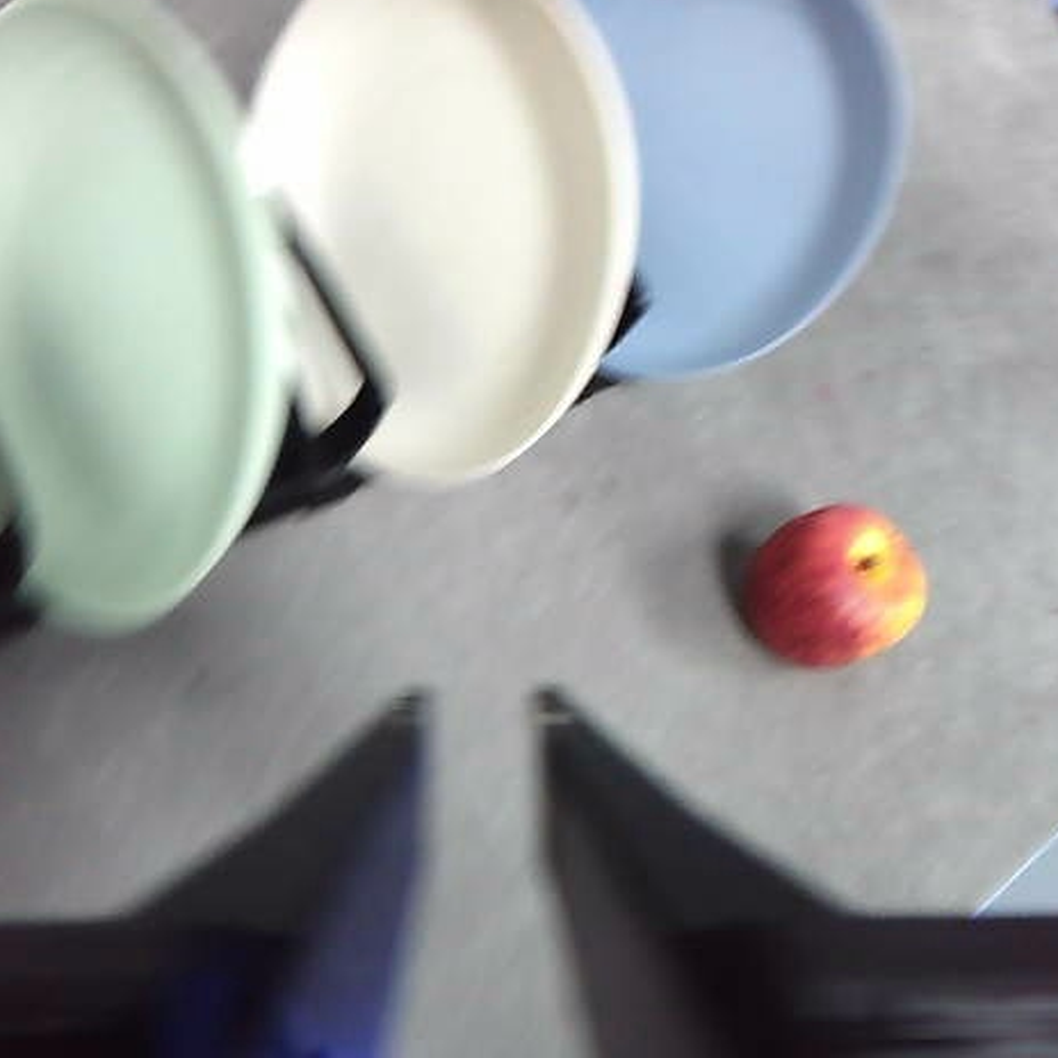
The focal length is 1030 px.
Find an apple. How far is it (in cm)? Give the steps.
Pixel: (837, 584)
Opposite edges: (746, 631), (913, 547)
Span in pixels = sqrt((913 - 746)**2 + (631 - 547)**2) = 187 px
Real span ~ 8.5 cm
Depth = focal length * real span / span in pixels = 1030 * 8.5 / 187 = 46.8 cm
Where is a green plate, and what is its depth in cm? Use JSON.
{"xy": [101, 306], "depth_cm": 34.8}
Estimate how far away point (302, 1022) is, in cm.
7.3
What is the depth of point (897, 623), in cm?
46.3
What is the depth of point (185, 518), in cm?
32.5
